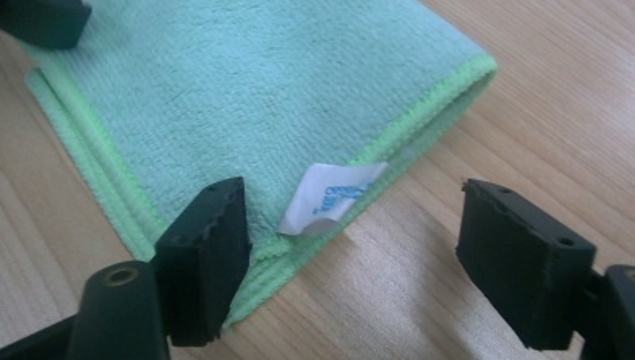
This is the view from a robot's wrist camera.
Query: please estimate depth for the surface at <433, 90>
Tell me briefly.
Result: The z-distance from the camera to the surface at <433, 90> is 10.5 centimetres.
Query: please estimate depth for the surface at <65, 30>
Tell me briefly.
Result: The z-distance from the camera to the surface at <65, 30> is 11.3 centimetres.
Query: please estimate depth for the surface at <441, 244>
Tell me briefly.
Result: The z-distance from the camera to the surface at <441, 244> is 11.2 centimetres.
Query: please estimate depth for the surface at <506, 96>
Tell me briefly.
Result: The z-distance from the camera to the surface at <506, 96> is 13.8 centimetres.
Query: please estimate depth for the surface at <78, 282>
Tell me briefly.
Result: The z-distance from the camera to the surface at <78, 282> is 10.6 centimetres.
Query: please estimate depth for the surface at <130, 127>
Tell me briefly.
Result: The z-distance from the camera to the surface at <130, 127> is 10.6 centimetres.
